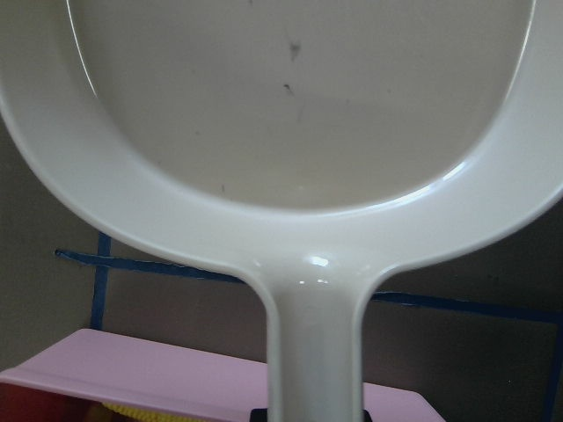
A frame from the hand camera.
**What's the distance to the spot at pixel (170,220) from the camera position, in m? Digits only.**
0.158

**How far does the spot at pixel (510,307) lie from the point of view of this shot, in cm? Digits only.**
34.5

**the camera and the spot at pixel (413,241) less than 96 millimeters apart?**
no

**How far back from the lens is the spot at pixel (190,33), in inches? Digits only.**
7.0

